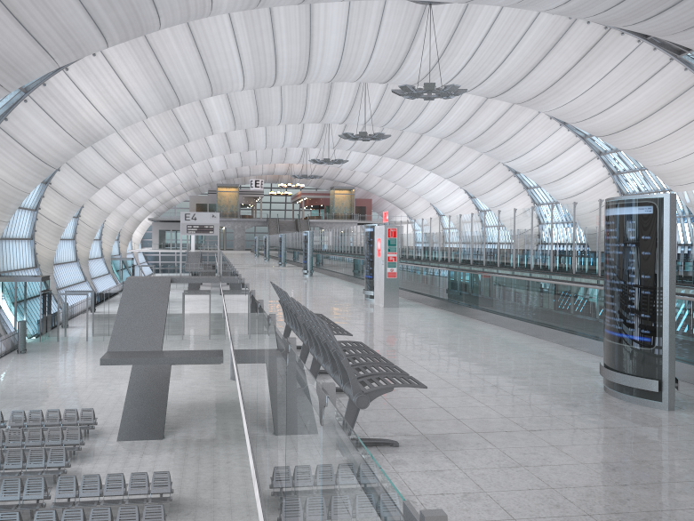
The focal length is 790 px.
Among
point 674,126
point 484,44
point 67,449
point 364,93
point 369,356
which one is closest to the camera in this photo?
point 369,356

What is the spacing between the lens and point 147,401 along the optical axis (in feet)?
91.1

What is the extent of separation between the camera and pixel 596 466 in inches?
201

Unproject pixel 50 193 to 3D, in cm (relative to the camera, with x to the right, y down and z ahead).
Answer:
(-2276, -516, 6073)

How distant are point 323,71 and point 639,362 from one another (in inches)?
1686

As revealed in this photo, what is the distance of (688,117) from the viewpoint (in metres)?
48.2

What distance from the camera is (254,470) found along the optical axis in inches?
212

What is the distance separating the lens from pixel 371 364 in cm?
625

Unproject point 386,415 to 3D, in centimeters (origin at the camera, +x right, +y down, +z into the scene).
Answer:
(32, 128, 656)

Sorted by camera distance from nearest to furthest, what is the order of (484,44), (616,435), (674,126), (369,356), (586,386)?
(616,435), (369,356), (586,386), (484,44), (674,126)

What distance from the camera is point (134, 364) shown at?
77.7 feet

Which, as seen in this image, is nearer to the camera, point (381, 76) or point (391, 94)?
point (381, 76)

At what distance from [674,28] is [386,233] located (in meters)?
23.9

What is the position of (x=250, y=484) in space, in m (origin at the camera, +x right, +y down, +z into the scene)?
(-2.55, 5.90, 20.96)

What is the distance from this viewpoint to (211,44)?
42.5m

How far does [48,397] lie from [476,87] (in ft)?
106

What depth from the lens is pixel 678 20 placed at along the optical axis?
110 feet

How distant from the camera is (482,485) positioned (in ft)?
15.4

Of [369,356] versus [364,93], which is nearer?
[369,356]

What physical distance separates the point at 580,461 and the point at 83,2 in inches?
1004

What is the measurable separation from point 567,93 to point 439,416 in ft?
152

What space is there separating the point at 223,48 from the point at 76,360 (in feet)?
60.8

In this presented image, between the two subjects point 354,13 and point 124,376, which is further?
point 354,13
